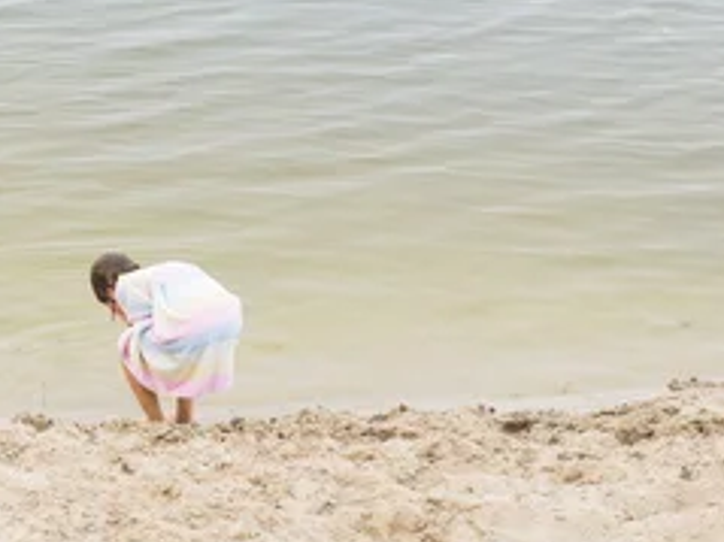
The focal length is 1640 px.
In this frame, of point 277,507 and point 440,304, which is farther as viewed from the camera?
point 440,304

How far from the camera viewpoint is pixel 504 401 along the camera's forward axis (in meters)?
7.59

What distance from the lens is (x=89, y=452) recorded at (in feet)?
21.1

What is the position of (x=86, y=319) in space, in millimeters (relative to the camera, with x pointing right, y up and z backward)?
(-1392, -245, -8208)

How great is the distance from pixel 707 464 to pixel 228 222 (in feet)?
12.1

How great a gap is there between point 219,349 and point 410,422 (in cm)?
86

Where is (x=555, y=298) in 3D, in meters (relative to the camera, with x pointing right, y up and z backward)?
(0.98, -0.14, -8.56)

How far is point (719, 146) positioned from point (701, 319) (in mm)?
2184

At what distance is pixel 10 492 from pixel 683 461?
2.54 metres

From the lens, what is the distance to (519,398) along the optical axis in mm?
7623

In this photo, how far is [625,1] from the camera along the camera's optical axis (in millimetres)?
12363

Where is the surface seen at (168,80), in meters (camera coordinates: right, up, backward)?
(-1.31, 1.29, -11.05)

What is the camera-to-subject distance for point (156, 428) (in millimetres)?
6866

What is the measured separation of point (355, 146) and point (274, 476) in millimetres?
4283

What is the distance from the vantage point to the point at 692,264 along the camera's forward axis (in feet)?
29.2

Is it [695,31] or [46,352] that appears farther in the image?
[695,31]

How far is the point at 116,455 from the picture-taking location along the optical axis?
642 cm

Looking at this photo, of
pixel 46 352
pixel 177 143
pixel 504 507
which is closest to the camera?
pixel 504 507

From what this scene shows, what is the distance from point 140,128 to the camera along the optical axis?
10367 mm

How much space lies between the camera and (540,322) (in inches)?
328

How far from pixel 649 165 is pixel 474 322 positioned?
2.24 m

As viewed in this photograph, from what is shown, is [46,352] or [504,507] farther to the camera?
[46,352]

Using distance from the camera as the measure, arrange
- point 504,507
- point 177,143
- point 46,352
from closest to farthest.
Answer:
point 504,507, point 46,352, point 177,143
